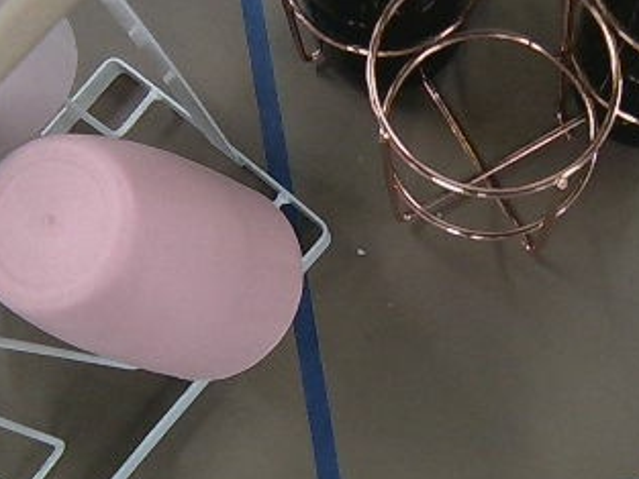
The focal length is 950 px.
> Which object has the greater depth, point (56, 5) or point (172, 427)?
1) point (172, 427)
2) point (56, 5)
1)
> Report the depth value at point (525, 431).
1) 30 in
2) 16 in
2)
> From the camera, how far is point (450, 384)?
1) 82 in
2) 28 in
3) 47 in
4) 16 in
4)
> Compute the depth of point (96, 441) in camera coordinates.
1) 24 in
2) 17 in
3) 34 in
2)
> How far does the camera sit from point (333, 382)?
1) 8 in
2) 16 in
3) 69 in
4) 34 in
2)
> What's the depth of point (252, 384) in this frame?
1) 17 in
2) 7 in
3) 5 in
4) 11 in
1)
